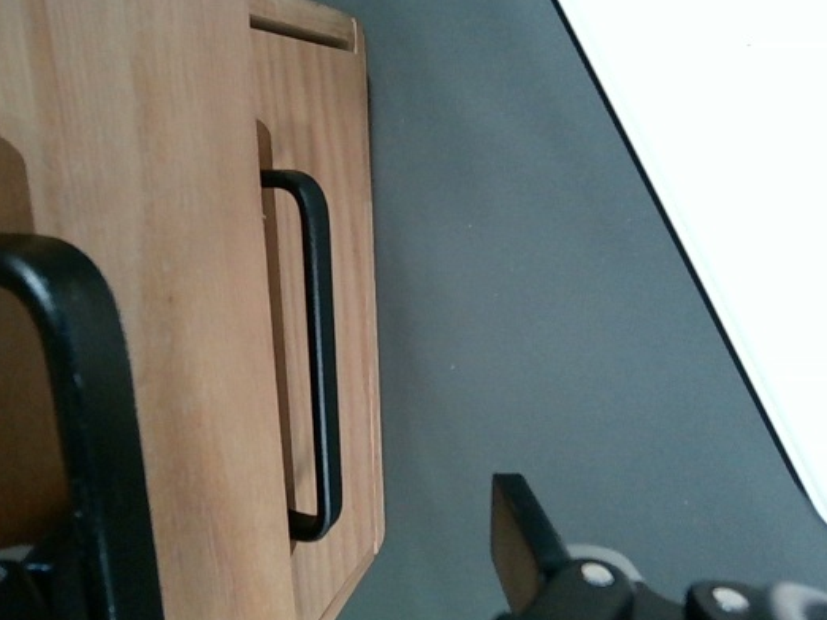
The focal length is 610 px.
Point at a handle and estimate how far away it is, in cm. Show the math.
Pixel: (59, 284)
Endpoints: (5, 235), (161, 606)
Span in the image = √((161 - 5)² + (606 - 235)²) = 402 px
Physical span ≈ 7.8 cm
Depth = focal length × physical span / span in the image = 610 × 7.8 / 402 = 11.8 cm
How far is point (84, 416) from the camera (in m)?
0.106
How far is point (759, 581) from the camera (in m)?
0.324
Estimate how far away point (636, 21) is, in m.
0.292
